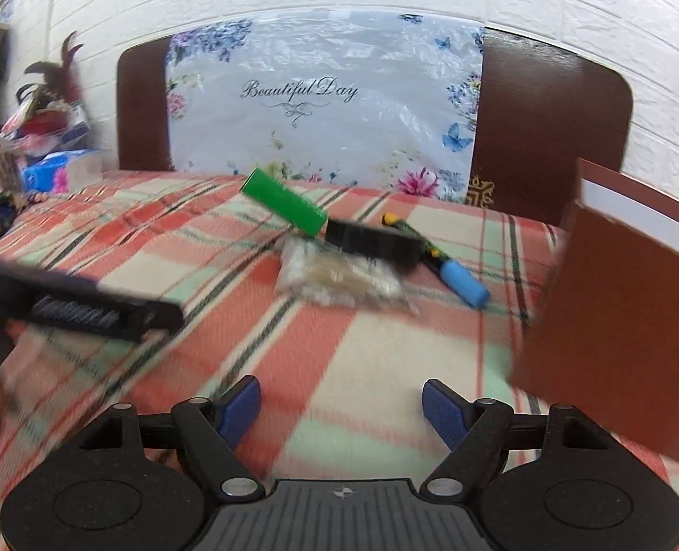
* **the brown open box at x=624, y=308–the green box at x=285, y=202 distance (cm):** 19.4
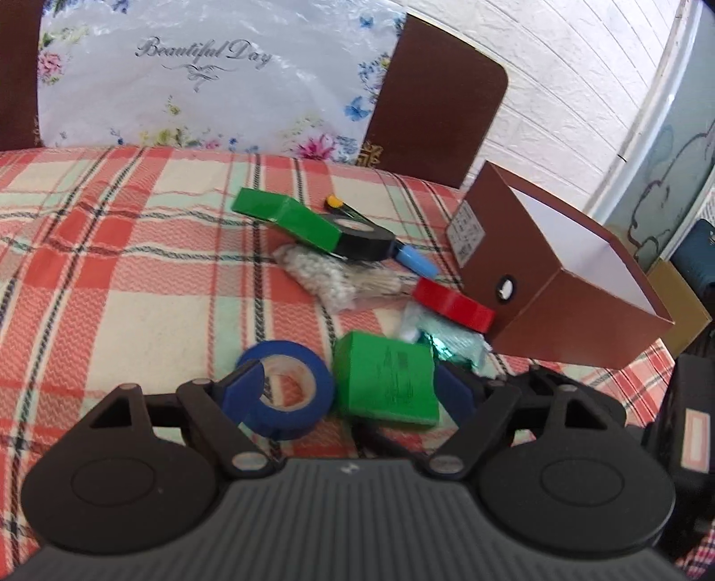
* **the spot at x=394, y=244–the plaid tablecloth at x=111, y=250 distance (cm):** 22.3
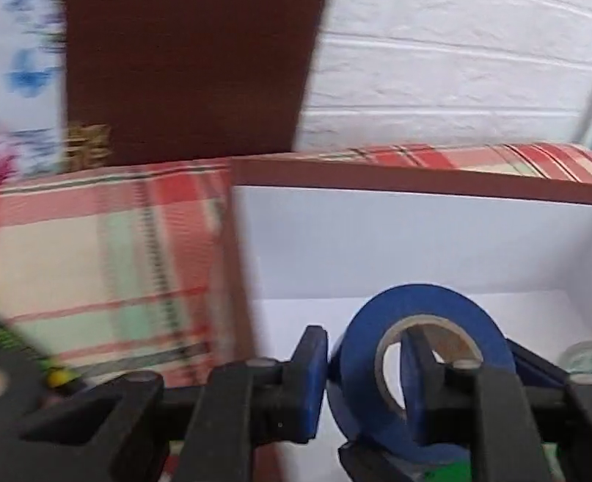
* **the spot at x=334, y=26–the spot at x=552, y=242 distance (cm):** 24.8
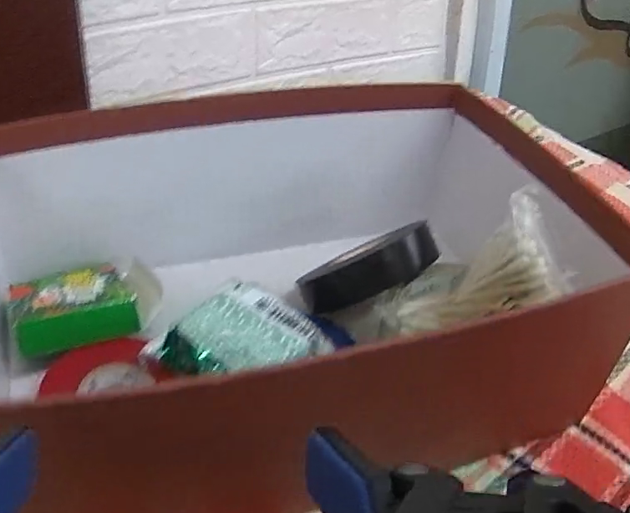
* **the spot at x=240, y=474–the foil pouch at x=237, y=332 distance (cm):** 7.1
